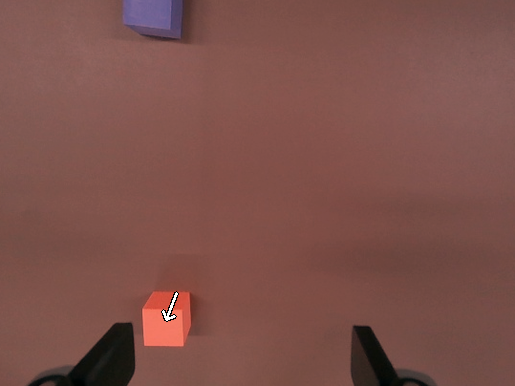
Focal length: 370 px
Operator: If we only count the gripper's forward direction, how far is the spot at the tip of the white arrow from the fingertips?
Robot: About 37.3 cm, forward only.
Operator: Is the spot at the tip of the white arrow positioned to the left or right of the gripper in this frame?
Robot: From what I can see, left.
